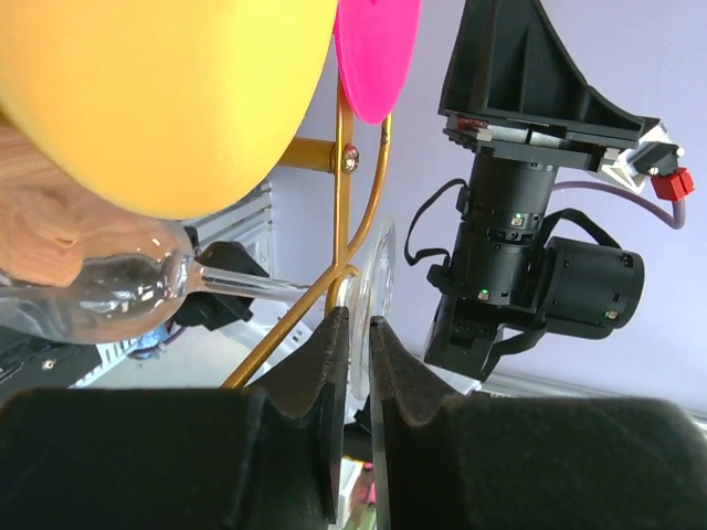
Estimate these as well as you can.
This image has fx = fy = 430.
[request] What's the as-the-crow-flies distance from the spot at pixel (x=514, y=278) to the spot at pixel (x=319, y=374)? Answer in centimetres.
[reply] Somewhere around 24.3 centimetres.
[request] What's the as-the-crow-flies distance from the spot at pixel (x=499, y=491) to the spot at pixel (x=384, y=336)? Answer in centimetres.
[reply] Somewhere around 8.9 centimetres.
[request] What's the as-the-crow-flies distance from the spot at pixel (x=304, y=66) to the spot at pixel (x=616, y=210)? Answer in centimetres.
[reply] Somewhere around 63.0 centimetres.
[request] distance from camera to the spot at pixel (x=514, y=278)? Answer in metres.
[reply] Somewhere near 0.302 metres.
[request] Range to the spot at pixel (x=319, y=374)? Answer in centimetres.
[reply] Somewhere near 9.0 centimetres.
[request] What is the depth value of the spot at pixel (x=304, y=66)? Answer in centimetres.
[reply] Roughly 7.9 centimetres.
